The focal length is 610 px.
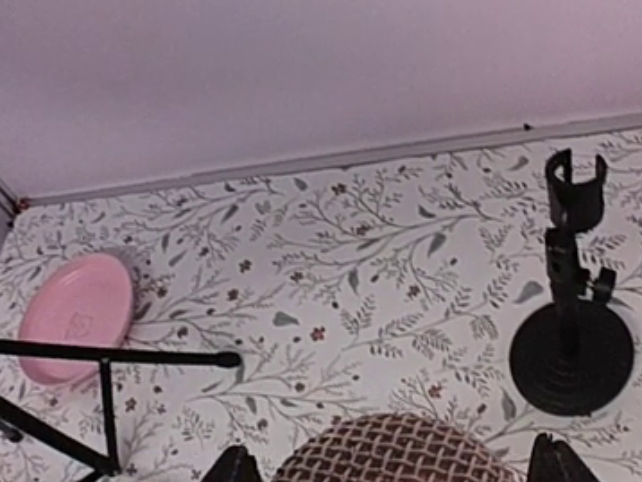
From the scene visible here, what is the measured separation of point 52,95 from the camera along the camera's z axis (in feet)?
2.596

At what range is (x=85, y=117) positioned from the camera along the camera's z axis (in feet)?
2.668

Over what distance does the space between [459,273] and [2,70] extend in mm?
670

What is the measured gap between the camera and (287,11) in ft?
2.036

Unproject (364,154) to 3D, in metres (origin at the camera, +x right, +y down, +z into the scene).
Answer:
(0.055, -0.108, 0.759)

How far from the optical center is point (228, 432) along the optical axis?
0.599 meters

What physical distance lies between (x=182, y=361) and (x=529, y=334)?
0.333m

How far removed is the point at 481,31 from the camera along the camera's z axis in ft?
1.958

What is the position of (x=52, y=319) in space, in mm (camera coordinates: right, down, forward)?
(-369, 115, 787)

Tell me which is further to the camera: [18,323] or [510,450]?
[18,323]

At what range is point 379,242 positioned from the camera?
2.197 feet

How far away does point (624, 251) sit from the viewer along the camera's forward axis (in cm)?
54.4

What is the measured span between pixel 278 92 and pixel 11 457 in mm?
572

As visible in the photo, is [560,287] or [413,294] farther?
[413,294]

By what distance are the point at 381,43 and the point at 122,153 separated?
0.432 m

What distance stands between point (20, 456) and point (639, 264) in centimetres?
73.8

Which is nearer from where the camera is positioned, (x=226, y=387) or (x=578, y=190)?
(x=578, y=190)

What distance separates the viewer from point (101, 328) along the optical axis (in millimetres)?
743

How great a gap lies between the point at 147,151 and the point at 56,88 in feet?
0.527

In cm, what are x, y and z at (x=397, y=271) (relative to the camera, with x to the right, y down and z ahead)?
(7.9, 3.2, 63.7)

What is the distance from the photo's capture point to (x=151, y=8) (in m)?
0.642

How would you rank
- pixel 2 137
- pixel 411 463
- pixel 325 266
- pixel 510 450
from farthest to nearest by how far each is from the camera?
pixel 2 137
pixel 325 266
pixel 510 450
pixel 411 463

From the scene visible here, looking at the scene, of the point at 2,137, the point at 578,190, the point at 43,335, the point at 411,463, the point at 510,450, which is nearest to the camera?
the point at 411,463
